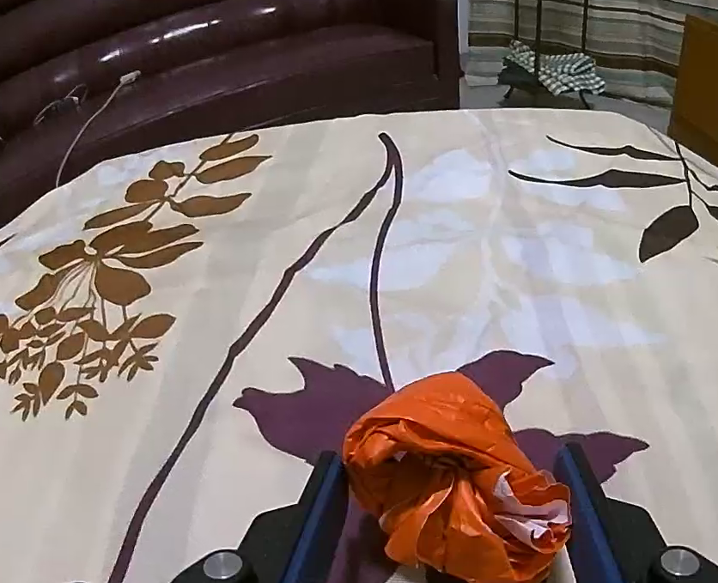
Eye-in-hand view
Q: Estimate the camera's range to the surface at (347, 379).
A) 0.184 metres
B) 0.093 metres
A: A) 0.184 metres
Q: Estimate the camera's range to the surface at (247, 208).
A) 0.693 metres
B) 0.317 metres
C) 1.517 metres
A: B) 0.317 metres
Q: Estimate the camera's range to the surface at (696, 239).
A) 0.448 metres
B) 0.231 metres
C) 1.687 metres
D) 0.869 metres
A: B) 0.231 metres
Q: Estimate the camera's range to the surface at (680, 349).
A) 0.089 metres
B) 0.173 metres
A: B) 0.173 metres
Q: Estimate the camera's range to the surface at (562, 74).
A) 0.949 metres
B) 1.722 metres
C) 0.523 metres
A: B) 1.722 metres
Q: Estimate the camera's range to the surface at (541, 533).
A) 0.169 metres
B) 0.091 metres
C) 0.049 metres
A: B) 0.091 metres
